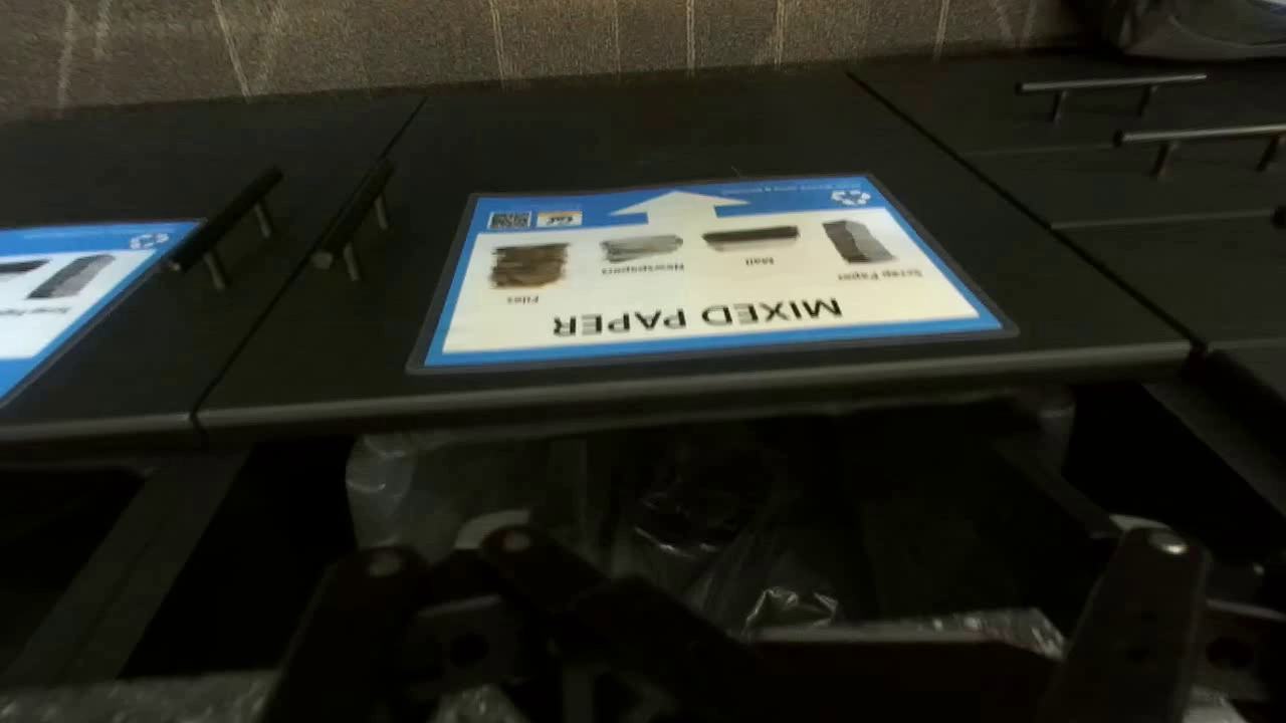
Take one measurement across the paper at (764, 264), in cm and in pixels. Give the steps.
Real size ~ 28.7 cm
Edge pixels: (444, 283), (942, 254)
Size in pixels = sqrt((942 - 444)**2 + (283 - 254)**2) = 499 px
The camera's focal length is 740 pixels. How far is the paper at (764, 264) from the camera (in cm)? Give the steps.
Distance from the camera = focal length * real size / size in pixels = 740 * 28.7 / 499 = 42.6 cm
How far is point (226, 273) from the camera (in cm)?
44.2
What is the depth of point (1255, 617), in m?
0.11
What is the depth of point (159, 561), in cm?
28.5
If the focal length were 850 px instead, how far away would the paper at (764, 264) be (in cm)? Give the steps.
Distance from the camera = focal length * real size / size in pixels = 850 * 28.7 / 499 = 48.9 cm
